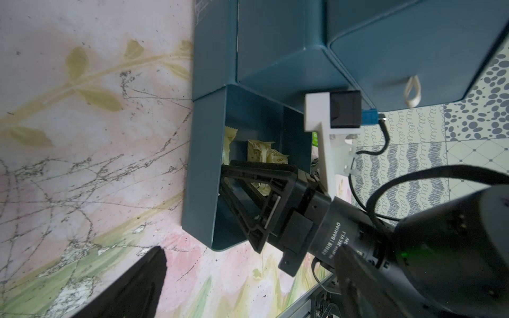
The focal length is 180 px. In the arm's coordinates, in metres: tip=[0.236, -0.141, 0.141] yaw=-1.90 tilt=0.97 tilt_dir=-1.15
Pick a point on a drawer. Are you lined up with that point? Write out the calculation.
Drawer: at (200, 176)
Spot straight below the gripper: (161, 220)
Gap right in the image ≈ 0.020 m
Gap up in the image ≈ 0.040 m
Image right, in the arm's axes = (cos(yaw), sin(yaw)) = (cos(-1.90), sin(-1.90)) = (-0.323, -0.946)
Image up, in the arm's axes = (-sin(yaw), cos(yaw)) = (0.946, -0.323)
Move = gap right × image right + gap up × image up = 0.020 × (-0.323, -0.946) + 0.040 × (0.946, -0.323) = (0.031, -0.032) m
Target = tip + move = (0.236, -0.141) + (0.031, -0.032) = (0.267, -0.173) m
Length of the move = √(0.031² + (-0.032)²) = 0.045 m
Lined up (within 0.02 m)? 0.045 ≥ 0.02, so no
